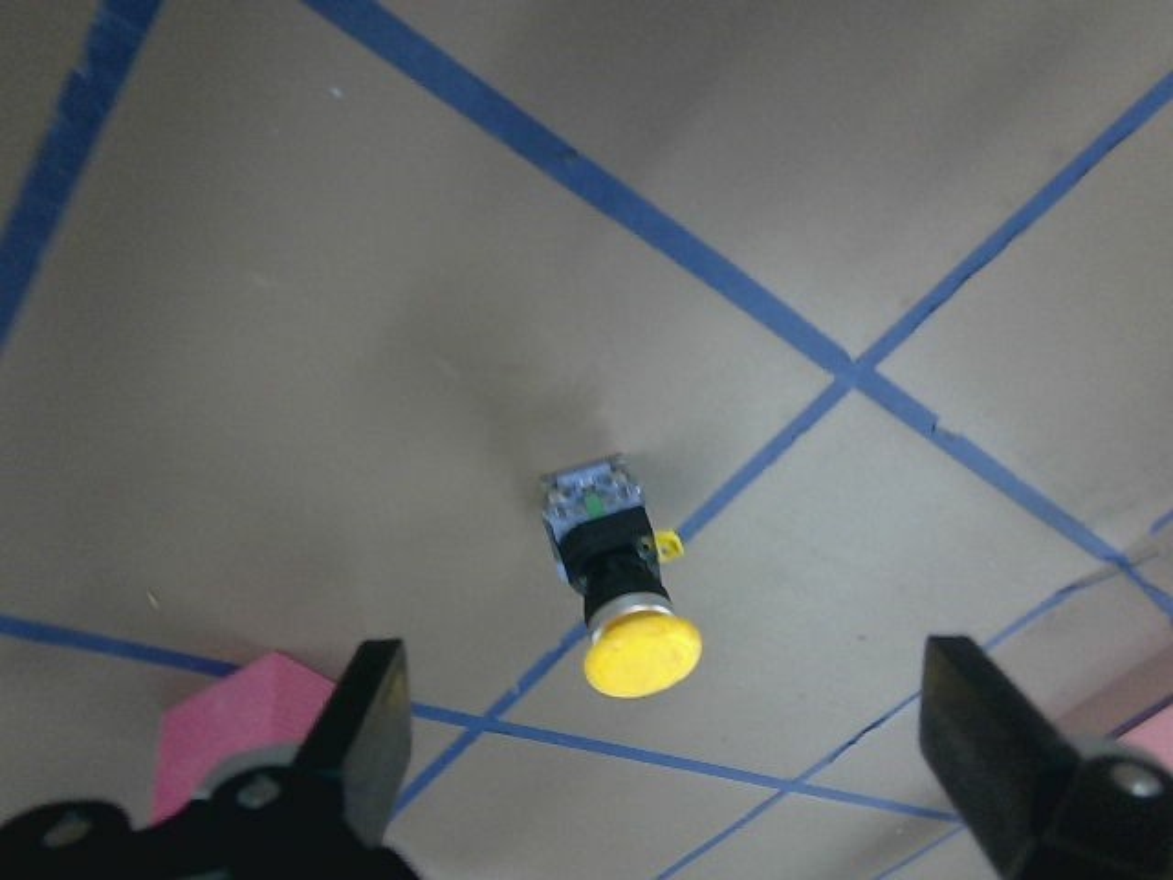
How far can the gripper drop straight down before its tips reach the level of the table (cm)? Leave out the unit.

13.1

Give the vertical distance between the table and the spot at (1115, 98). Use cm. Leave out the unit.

0.0

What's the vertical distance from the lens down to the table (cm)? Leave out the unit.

21.7

